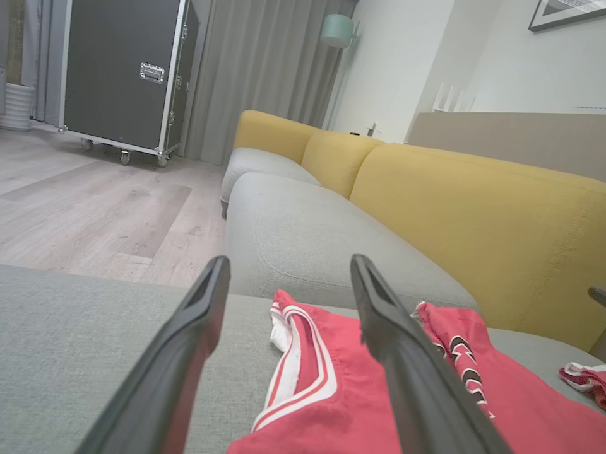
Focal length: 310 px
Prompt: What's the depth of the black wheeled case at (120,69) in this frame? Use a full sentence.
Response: From where the picture was taken, the black wheeled case at (120,69) is about 2028 millimeters away.

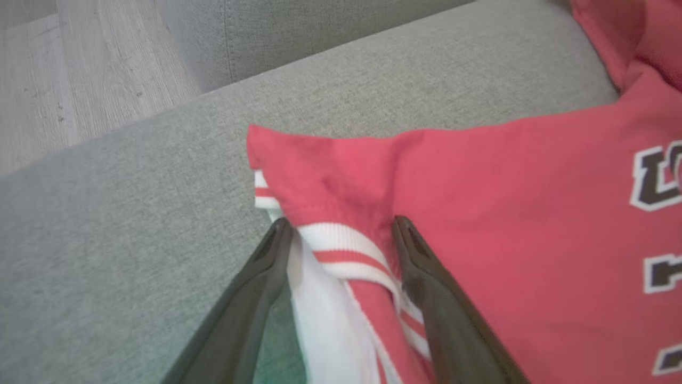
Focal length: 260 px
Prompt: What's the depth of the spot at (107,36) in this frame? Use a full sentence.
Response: From where the picture was taken, the spot at (107,36) is about 563 millimeters away.

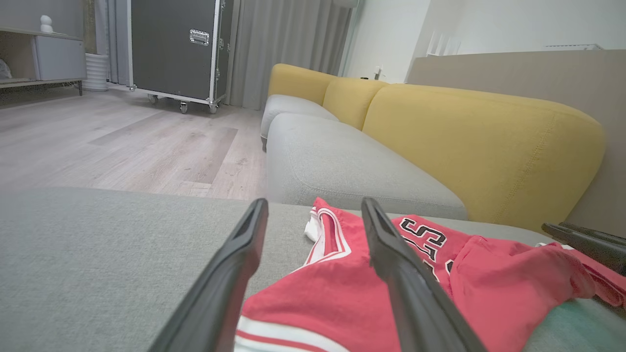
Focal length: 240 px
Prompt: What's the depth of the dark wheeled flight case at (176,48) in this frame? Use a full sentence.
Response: From where the picture was taken, the dark wheeled flight case at (176,48) is about 1988 millimeters away.

